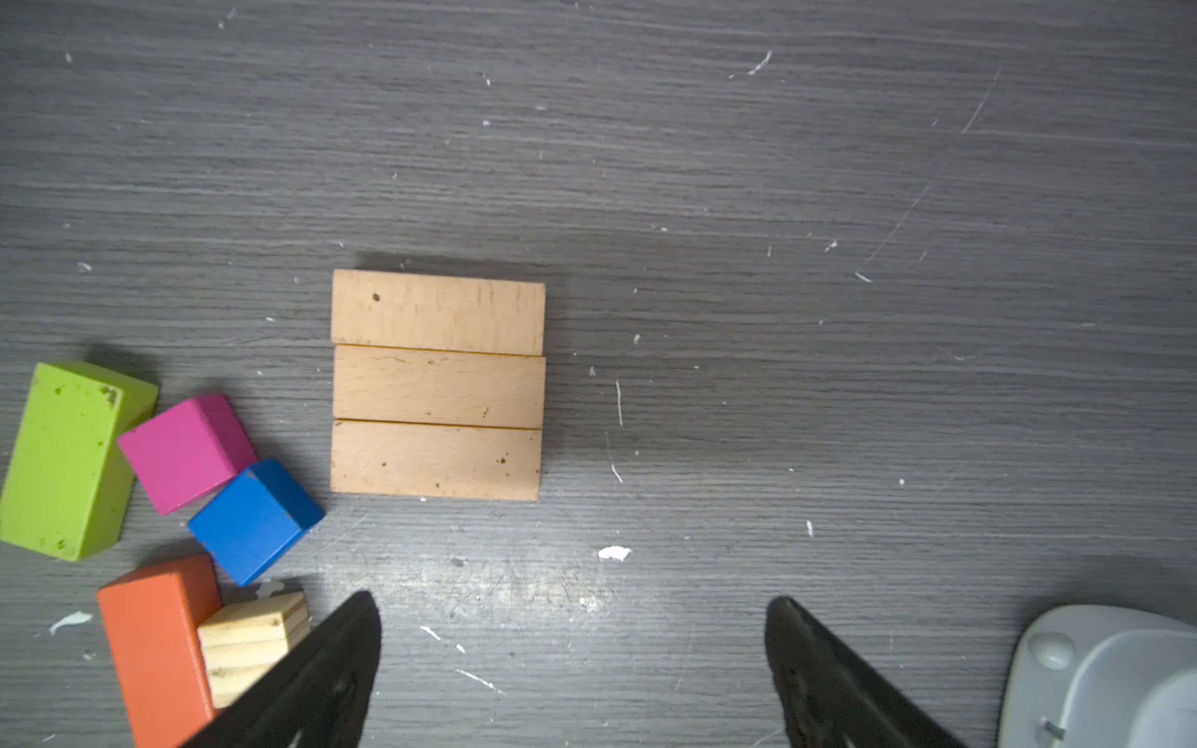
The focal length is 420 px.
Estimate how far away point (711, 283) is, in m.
0.164
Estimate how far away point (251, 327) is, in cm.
16.2
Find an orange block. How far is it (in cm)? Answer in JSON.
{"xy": [159, 601], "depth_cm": 14.9}
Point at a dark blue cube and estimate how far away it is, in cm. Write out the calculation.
Position in the image: (264, 512)
Edges: (225, 487), (284, 552)
Size in pixels = √((284 - 225)² + (552 - 487)²) = 88 px
Physical size ≈ 3.0 cm
Distance = focal length × physical size / size in pixels = 420 × 3.0 / 88 = 14.3 cm
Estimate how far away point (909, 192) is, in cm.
16.3
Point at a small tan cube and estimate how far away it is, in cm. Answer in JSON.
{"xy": [251, 632], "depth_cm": 15.3}
